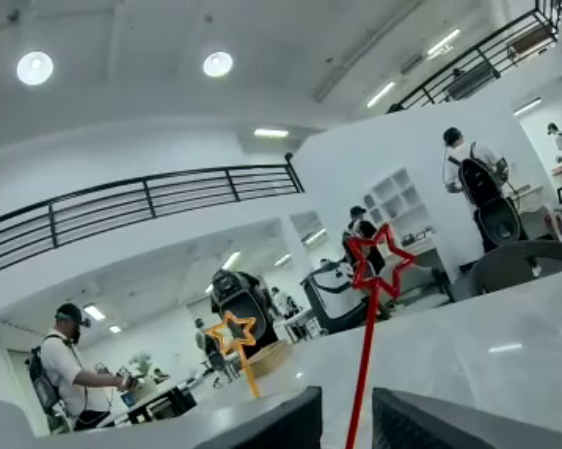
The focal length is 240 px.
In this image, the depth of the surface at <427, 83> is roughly 410.1 centimeters.
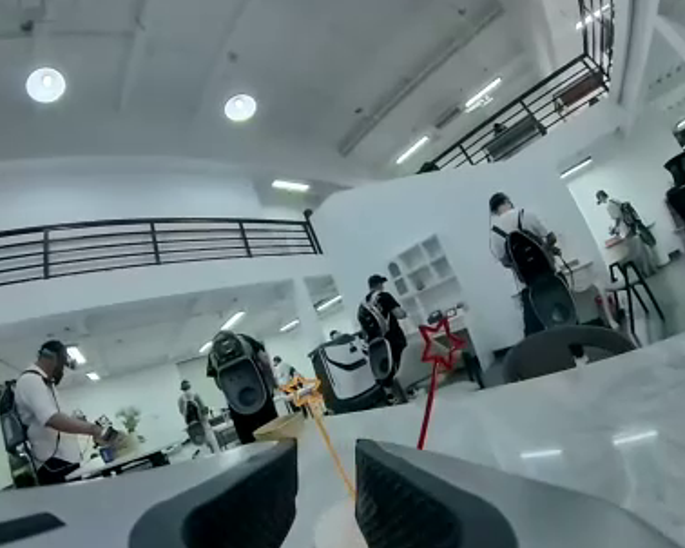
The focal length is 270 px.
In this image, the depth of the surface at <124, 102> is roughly 332.7 centimeters.
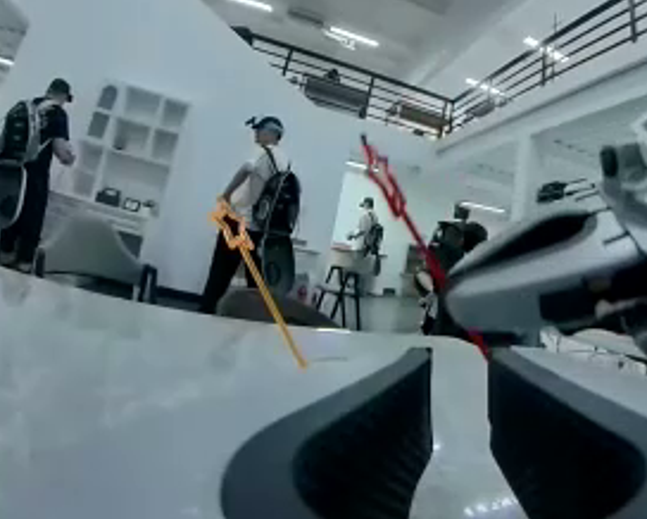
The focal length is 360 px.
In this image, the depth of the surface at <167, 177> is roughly 356.1 centimeters.
